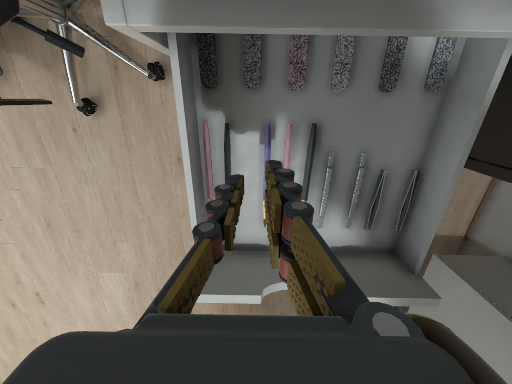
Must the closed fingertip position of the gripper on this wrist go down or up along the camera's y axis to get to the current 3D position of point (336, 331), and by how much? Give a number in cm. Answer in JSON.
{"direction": "down", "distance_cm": 3.1}

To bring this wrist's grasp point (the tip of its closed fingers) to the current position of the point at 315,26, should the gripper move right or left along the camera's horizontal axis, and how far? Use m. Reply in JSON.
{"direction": "right", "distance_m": 0.043}

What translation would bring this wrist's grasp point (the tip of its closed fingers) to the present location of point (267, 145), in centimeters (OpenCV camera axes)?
(1.7, -6.4, 11.4)

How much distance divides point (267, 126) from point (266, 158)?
4.2 centimetres

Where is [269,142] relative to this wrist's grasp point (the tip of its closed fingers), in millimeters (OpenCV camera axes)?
(20, -67, 113)

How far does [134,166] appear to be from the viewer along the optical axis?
39.62 inches

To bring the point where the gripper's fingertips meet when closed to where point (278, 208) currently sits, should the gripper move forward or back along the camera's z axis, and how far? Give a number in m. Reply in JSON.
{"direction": "back", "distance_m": 0.061}

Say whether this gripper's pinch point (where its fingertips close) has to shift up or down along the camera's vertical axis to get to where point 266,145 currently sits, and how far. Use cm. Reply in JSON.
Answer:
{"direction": "up", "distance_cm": 6.4}

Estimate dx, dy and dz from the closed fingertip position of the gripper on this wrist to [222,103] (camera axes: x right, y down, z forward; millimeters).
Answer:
(-41, -115, 102)

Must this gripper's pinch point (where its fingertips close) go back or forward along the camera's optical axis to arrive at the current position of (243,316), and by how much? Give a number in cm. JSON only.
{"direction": "back", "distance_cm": 11.5}

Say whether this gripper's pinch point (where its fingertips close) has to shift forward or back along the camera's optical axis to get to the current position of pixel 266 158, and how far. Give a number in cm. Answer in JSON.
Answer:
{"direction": "forward", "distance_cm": 12.1}

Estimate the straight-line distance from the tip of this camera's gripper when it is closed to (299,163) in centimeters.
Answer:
15.3

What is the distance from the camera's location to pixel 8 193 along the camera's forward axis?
1.068 m

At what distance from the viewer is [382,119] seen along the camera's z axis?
277 millimetres

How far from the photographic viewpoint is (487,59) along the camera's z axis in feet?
0.719

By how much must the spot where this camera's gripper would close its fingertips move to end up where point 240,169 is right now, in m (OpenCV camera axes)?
(-0.021, -0.034, 0.137)

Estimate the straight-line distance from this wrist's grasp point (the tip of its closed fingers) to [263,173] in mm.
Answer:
142

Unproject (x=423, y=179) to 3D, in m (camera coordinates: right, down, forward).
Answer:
(0.237, -0.018, 0.300)
